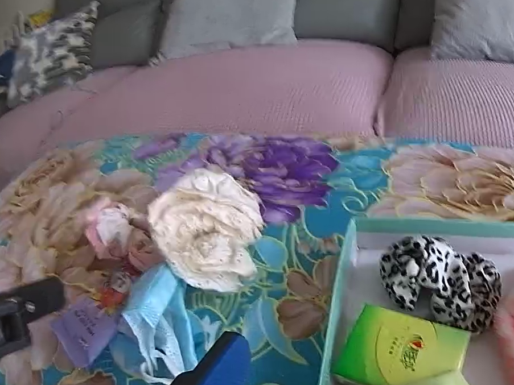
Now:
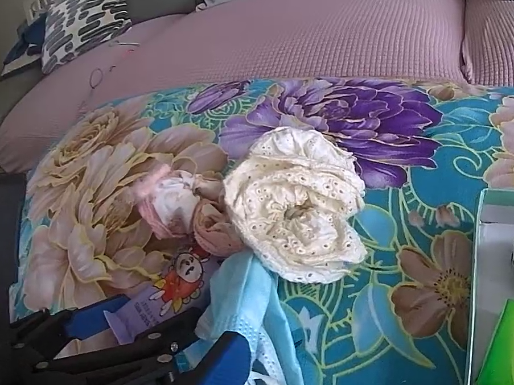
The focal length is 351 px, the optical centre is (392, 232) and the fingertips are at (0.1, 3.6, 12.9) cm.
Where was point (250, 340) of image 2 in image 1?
[151, 323]
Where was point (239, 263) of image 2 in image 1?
[155, 270]
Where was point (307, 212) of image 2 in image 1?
[210, 235]
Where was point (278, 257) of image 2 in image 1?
[183, 265]
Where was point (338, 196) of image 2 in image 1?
[237, 225]
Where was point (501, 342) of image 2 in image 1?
[356, 338]
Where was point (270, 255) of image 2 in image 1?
[177, 262]
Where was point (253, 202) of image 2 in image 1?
[169, 225]
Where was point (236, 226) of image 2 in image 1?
[156, 242]
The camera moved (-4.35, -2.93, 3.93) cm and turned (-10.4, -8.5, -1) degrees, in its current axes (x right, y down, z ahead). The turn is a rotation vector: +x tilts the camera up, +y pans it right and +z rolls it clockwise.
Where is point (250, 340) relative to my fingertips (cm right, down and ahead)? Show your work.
Match in image 1: (151, 323)
Lens distortion: too large to triangulate
Estimated depth ≈ 12.4 cm
Right of the camera ≈ -5.5 cm
Down from the camera ≈ 4.2 cm
Offset = (right, down, depth) − fingertips = (-5.5, 4.2, 12.4) − (0.1, 3.6, 12.9) = (-5.6, 0.6, -0.5) cm
If I closed now, would that point be between the fingertips? no
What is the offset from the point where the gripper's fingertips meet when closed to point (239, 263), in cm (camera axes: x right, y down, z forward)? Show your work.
Match in image 1: (155, 270)
Lens distortion: too large to triangulate
Estimated depth ≈ 16.1 cm
Right of the camera ≈ -7.5 cm
Down from the camera ≈ 1.5 cm
Offset = (right, down, depth) − fingertips = (-7.5, 1.5, 16.1) − (0.1, 3.6, 12.9) = (-7.6, -2.1, 3.2) cm
If I closed now, would that point be between the fingertips? no
